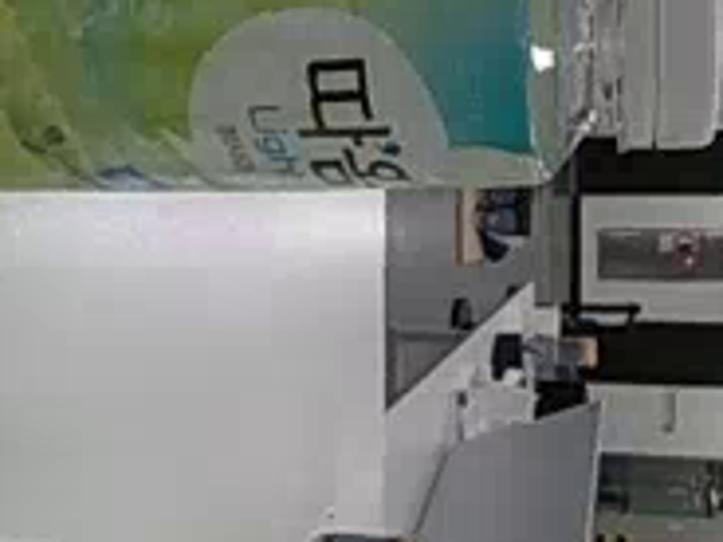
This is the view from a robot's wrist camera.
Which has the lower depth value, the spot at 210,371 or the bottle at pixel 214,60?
The bottle at pixel 214,60

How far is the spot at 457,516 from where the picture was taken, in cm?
104.8 cm

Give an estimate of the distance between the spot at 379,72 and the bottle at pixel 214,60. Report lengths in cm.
3.6 cm

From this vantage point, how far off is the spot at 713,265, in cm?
973.8 cm

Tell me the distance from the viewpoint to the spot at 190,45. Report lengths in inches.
7.2 in

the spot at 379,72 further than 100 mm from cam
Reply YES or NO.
YES

